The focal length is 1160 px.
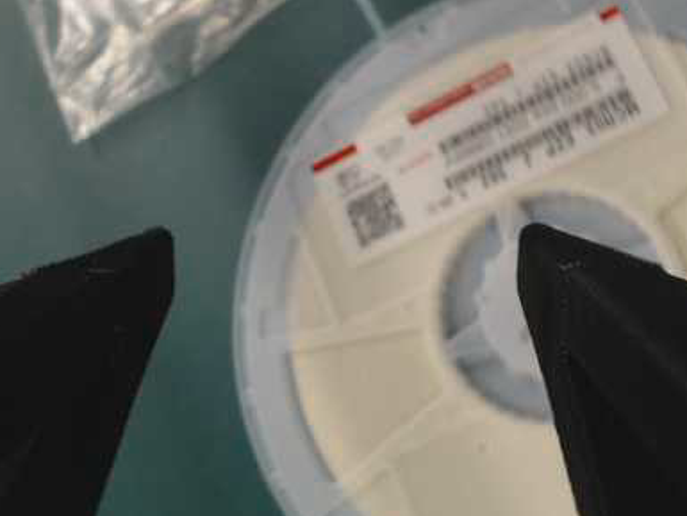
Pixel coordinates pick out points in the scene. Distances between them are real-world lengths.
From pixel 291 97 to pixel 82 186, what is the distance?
74mm

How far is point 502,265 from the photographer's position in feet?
0.980

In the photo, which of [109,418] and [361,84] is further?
[361,84]

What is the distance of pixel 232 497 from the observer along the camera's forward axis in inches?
12.71

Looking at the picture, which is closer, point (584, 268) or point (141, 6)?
point (584, 268)

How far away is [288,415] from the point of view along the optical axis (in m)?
0.314

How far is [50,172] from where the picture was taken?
0.365m

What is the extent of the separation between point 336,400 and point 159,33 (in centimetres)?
12.9

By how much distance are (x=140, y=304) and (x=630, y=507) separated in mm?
63

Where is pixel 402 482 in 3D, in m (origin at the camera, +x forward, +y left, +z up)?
(0.300, -0.015, -0.058)

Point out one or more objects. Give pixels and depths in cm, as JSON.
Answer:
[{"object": "reel", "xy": [379, 411], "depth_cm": 30.5}]

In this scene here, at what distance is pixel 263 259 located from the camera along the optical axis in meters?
0.323

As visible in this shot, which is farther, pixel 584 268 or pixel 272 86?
pixel 272 86

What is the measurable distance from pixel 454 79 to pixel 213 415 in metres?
0.115

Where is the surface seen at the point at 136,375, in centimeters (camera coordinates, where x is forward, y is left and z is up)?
(14.5, 2.6, -1.5)

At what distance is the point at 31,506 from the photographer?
124 millimetres

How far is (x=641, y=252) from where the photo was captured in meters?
0.287

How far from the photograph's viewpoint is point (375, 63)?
1.053 ft
